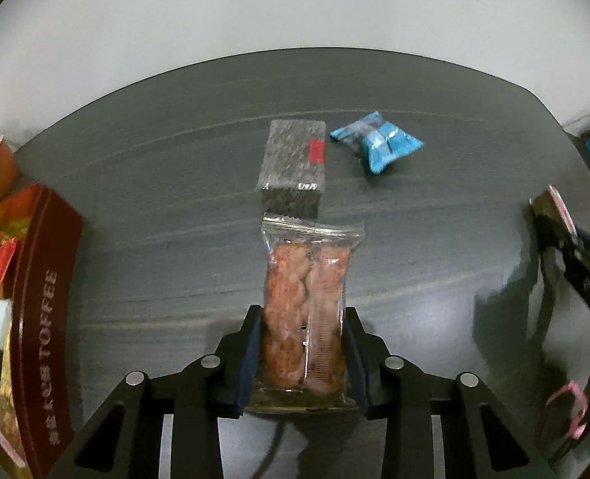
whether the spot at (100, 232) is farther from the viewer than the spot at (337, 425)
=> yes
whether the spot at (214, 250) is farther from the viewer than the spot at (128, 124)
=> no
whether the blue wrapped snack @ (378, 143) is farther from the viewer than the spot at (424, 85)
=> no
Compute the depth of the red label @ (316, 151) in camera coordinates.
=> Roughly 5.2 in.
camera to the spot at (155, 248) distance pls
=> I'd estimate 5.5 in.
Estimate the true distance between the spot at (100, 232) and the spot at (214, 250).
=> Best guess: 3.8 in.
